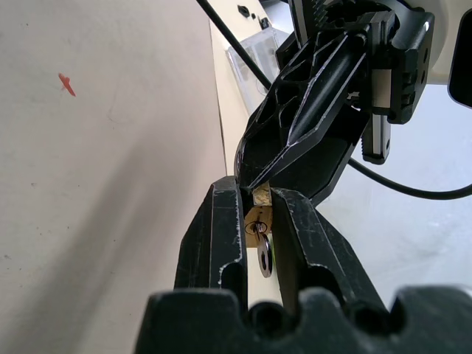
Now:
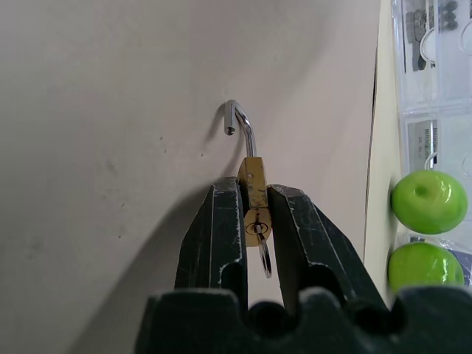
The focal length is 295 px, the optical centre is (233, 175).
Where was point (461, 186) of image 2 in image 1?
hidden
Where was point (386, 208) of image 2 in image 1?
hidden
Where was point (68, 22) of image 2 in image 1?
out of view
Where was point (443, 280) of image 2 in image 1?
hidden
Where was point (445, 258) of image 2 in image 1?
hidden
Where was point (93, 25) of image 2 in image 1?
out of view
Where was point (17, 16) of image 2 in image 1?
out of view
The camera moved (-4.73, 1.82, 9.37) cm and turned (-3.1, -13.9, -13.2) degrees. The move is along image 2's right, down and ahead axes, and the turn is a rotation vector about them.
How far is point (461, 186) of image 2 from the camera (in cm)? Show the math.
In image 1: hidden, so can't triangulate
Estimated depth: about 29.8 cm
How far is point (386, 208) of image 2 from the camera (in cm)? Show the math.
In image 1: hidden, so can't triangulate
Estimated depth: about 32.3 cm
